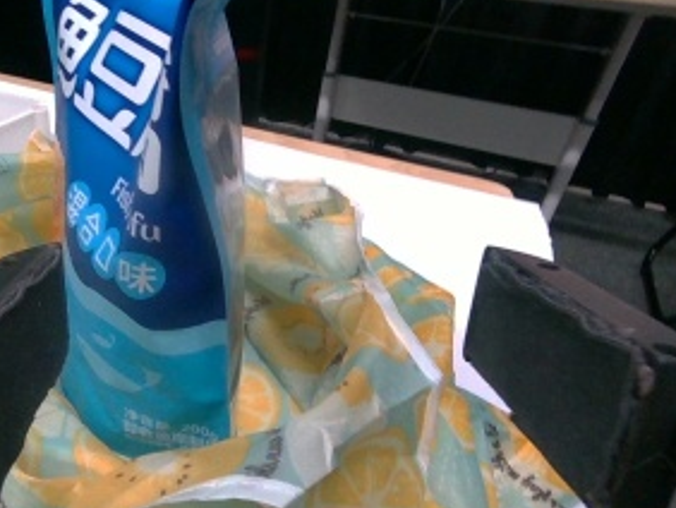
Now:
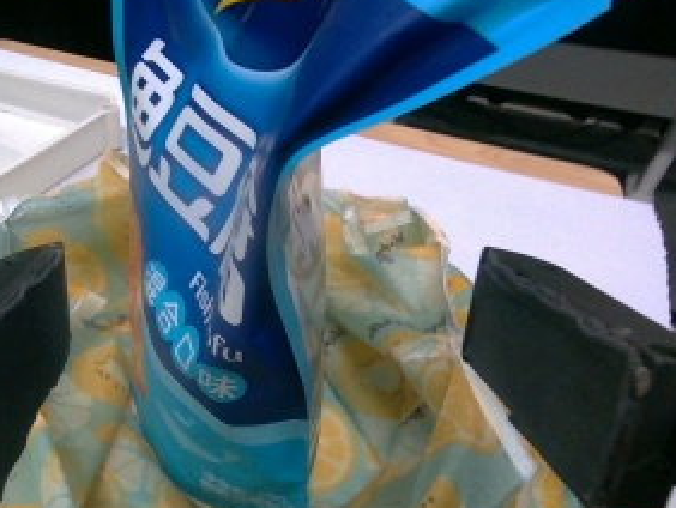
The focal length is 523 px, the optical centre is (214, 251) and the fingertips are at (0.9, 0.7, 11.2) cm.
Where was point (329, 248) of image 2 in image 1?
[252, 223]
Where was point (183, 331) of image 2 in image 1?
[104, 236]
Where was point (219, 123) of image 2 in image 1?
[141, 37]
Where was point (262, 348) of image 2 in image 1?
[180, 225]
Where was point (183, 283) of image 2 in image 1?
[105, 193]
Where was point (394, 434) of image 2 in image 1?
[316, 385]
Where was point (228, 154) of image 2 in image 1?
[150, 63]
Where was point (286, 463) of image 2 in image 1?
[208, 379]
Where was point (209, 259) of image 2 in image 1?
[131, 163]
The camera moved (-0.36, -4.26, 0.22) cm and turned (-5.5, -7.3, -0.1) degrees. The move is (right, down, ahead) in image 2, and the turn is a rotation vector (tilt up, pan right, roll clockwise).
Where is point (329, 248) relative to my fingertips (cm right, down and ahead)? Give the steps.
Match in image 1: (252, 223)
Lens distortion: small
With the camera's turn undone = (252, 223) rotated by (5.5, 7.3, 0.1) degrees = (321, 171)
Parallax in y = 171 - 248 = -77 px
Pixels from centre = 171 - 251 = -80 px
Depth = (focal length × move down - pixels from centre × move ahead) / parallax = (523 × (-4.26) - (-80) × 0.22) / (-77) = (-2227.98 - (-17.6)) / (-77) = -2210.38 / (-77) = 28.7 cm
Right of the camera = (x - centre x) × depth / focal length = (329 - 214) × 28.7 / 523 = 6.3 cm
Down from the camera = (y - centre y) × depth / focal length = (248 - 251) × 28.7 / 523 = -0.2 cm
From the fingertips = (right, down, depth) - fingertips = (6.3, -0.2, 28.7) - (0.9, 0.7, 11.2) = (5.4, -0.9, 17.5) cm
Between the fingers? no
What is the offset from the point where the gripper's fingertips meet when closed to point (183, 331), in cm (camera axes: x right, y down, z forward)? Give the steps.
Match in image 1: (104, 236)
Lens distortion: small
With the camera's turn undone = (104, 236) rotated by (5.5, 7.3, 0.1) degrees = (172, 186)
Parallax in y = 186 - 331 = -145 px
Pixels from centre = 186 - 251 = -65 px
Depth = (focal length × move down - pixels from centre × move ahead) / parallax = (523 × (-4.26) - (-65) × 0.22) / (-145) = (-2227.98 - (-14.3)) / (-145) = -2213.68 / (-145) = 15.3 cm
Right of the camera = (x - centre x) × depth / focal length = (183 - 214) × 15.3 / 523 = -0.9 cm
Down from the camera = (y - centre y) × depth / focal length = (331 - 251) × 15.3 / 523 = 2.3 cm
From the fingertips = (right, down, depth) - fingertips = (-0.9, 2.3, 15.3) - (0.9, 0.7, 11.2) = (-1.8, 1.6, 4.1) cm
Between the fingers? no
